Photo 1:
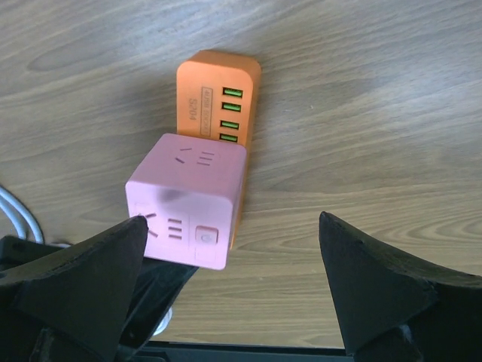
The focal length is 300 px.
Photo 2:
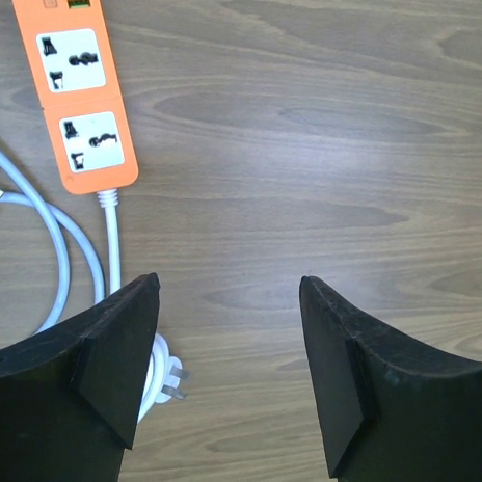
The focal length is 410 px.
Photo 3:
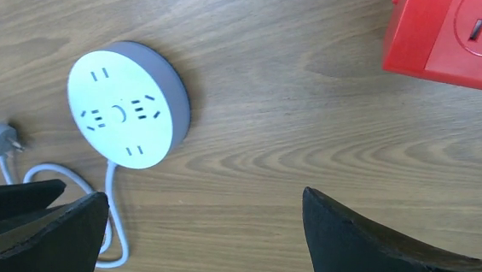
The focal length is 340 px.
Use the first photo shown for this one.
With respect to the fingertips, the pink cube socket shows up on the left side of the frame.
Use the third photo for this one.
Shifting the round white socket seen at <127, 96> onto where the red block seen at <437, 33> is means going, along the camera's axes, 15.3 cm right, 0.4 cm up and 12.2 cm back.
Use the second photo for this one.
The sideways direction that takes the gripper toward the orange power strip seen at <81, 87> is left.
